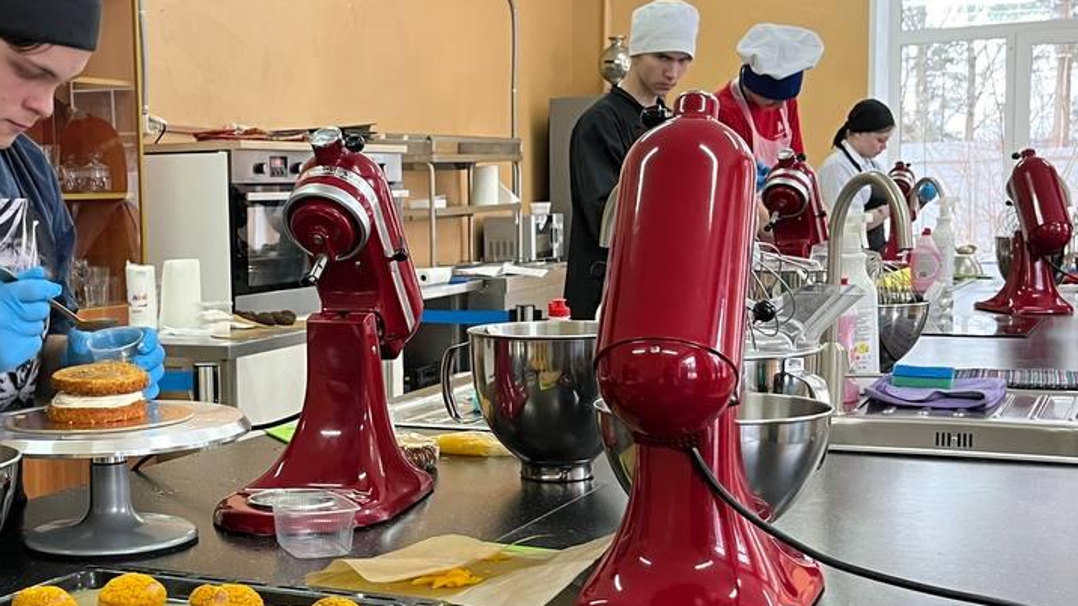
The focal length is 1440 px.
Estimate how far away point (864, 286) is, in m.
2.63
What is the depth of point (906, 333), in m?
2.98
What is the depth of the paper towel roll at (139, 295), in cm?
445.3
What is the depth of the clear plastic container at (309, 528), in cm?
151.6
